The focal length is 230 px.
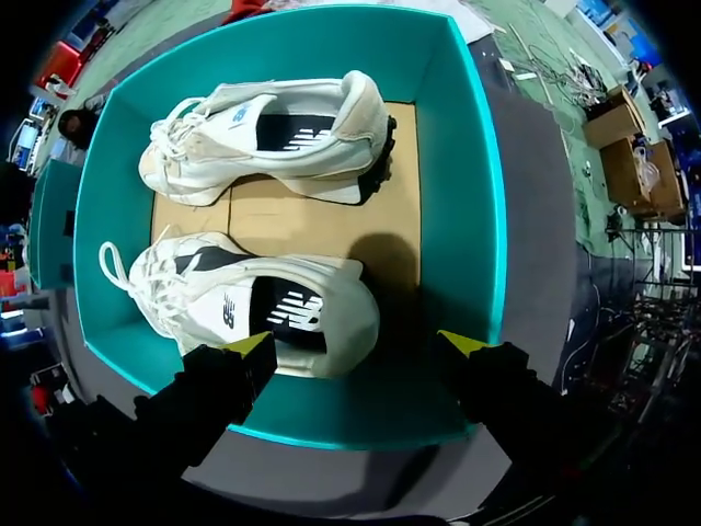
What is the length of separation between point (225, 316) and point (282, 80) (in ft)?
0.75

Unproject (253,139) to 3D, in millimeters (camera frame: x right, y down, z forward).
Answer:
(-67, -77, 134)

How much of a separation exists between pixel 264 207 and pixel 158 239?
0.566 feet

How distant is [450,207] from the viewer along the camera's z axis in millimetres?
157

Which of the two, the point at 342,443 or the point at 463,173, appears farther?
the point at 463,173

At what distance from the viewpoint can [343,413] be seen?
0.419 feet

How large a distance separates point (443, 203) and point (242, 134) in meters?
0.16

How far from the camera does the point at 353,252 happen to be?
23.2 centimetres

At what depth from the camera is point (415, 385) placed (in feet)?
0.55

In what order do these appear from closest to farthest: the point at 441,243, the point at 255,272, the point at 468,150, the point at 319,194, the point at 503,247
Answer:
the point at 503,247
the point at 468,150
the point at 255,272
the point at 441,243
the point at 319,194

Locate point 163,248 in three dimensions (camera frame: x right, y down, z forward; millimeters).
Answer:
(-193, -5, 179)

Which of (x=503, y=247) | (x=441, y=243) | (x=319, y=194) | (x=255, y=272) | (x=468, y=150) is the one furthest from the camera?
(x=319, y=194)

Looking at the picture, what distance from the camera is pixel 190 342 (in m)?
0.14

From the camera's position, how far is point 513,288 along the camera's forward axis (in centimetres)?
23.7

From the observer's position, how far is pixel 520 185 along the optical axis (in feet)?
0.78

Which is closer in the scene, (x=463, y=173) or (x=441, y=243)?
(x=463, y=173)

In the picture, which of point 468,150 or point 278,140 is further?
point 278,140

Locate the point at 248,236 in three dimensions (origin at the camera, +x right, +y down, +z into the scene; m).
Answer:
(-0.114, -0.018, 0.233)

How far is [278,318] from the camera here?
0.17 metres

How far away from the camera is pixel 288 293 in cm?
17.5

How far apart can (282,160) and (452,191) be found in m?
0.12

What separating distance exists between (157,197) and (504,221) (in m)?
0.38
